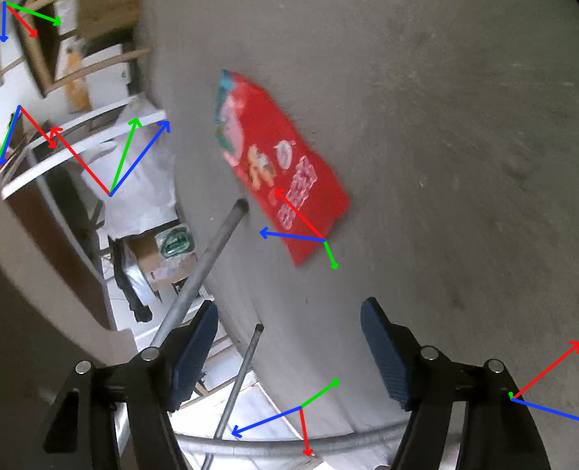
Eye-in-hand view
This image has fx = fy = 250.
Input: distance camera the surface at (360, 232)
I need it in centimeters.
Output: 19.4 cm
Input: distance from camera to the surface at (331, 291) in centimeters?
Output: 27.0 cm
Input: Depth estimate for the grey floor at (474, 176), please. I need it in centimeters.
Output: 10.0 cm
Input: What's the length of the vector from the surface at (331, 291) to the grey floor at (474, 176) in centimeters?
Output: 19.8 cm
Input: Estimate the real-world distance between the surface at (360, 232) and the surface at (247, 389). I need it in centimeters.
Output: 206.3 cm
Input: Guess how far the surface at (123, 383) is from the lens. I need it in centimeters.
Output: 5.9 cm
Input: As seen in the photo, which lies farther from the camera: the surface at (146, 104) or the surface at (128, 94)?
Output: the surface at (128, 94)
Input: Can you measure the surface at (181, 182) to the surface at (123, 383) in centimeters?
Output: 84.9 cm
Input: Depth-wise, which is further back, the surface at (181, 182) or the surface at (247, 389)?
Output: the surface at (247, 389)
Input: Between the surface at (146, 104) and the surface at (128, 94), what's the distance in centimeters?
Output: 60.1 cm
